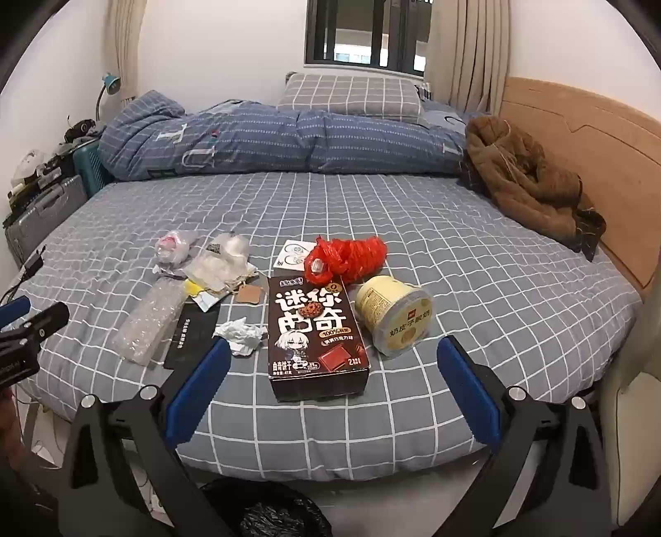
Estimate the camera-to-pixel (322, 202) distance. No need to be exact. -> approximately 0.65 m
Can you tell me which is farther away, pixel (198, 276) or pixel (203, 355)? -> pixel (198, 276)
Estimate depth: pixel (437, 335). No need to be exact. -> approximately 0.31 m
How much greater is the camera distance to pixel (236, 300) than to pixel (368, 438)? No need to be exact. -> approximately 0.12 m
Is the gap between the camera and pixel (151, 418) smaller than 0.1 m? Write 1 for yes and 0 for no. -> 1
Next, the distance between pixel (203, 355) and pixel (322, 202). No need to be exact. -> approximately 0.61 m
